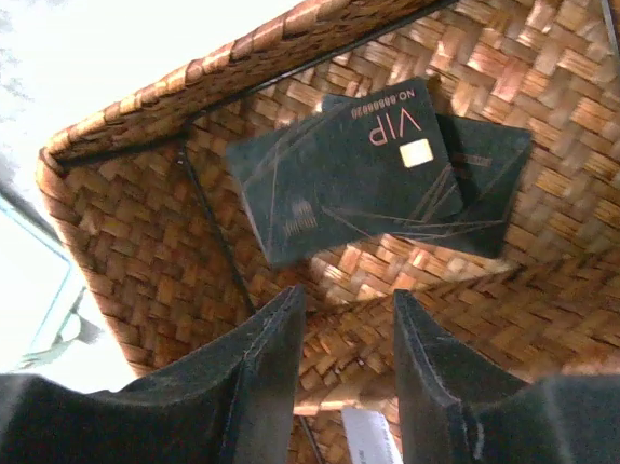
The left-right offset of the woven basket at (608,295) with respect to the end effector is 85 mm to the right.
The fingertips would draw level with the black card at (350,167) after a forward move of 63 mm.
